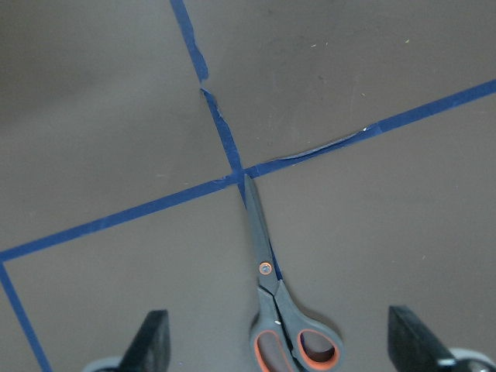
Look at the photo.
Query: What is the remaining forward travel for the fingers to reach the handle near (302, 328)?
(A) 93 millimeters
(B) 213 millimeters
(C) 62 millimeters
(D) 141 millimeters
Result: D
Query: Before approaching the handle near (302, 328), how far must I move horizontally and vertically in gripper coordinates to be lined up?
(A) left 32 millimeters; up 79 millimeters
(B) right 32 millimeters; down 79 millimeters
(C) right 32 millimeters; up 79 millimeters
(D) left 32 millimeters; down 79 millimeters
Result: B
